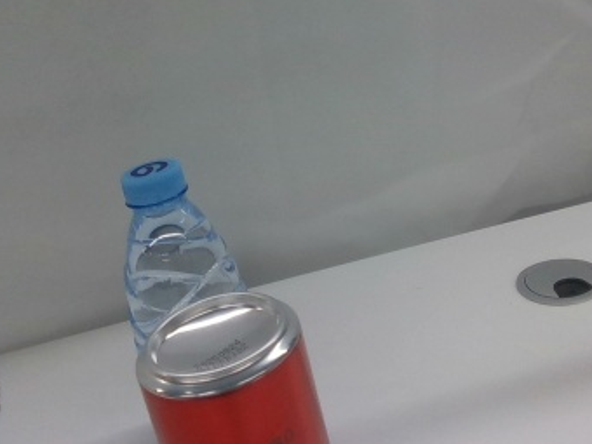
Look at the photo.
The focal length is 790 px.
[INFO] fingertips to the can near (230, 375): 0.029 m to the left, then 0.113 m down, then 0.139 m forward
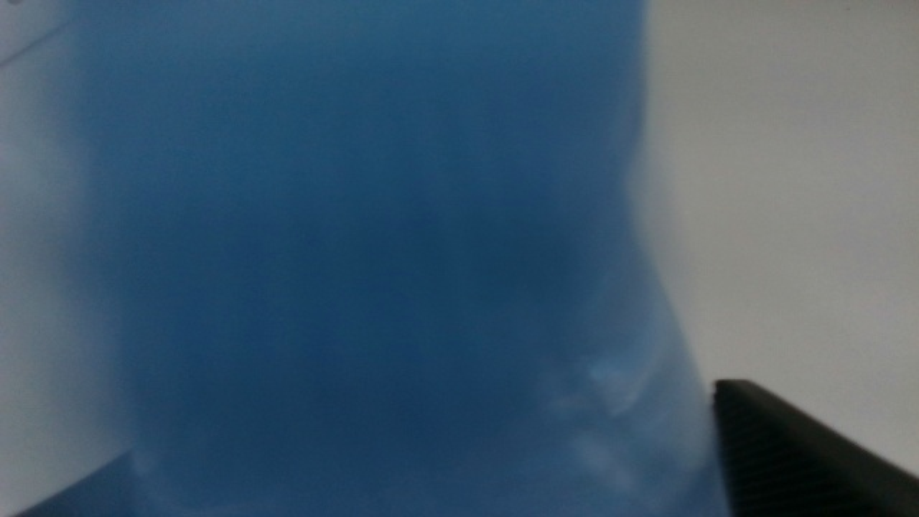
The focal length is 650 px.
[INFO] fingertips to the blue label near (375, 244): 0.034 m to the left, then 0.002 m up, then 0.099 m forward
